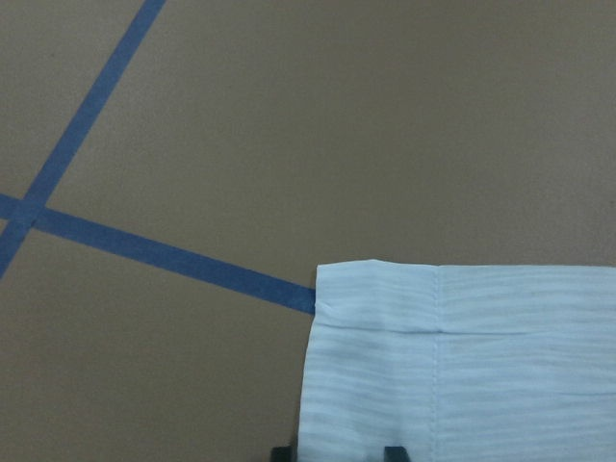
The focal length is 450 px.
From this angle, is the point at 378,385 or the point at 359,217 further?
the point at 359,217

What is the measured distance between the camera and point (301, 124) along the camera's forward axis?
0.21 m

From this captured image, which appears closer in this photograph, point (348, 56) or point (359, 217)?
point (359, 217)

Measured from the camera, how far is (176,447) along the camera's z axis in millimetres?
154

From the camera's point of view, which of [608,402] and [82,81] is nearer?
[608,402]

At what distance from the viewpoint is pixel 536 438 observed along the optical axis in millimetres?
157

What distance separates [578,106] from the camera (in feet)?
0.71

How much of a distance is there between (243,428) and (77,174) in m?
0.13

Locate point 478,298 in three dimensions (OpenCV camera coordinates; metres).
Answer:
(0.067, 0.026, 0.177)

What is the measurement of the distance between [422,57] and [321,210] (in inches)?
3.95

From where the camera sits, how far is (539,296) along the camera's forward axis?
178 millimetres

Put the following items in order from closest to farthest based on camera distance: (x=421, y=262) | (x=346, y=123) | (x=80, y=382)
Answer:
(x=80, y=382), (x=421, y=262), (x=346, y=123)

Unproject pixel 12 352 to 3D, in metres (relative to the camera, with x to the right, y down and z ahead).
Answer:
(-0.109, 0.044, 0.164)

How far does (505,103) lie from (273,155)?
11.5 centimetres

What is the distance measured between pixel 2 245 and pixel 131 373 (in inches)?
3.03

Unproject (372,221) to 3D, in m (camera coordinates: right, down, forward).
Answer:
(0.027, -0.005, 0.190)

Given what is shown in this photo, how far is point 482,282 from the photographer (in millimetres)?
180

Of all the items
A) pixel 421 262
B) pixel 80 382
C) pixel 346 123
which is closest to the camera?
pixel 80 382

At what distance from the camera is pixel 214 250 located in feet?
0.60

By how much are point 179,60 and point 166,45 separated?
0.47 inches

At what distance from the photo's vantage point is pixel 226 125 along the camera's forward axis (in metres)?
0.21

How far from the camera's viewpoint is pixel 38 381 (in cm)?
16.1

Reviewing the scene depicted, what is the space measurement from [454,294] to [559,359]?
0.147ft
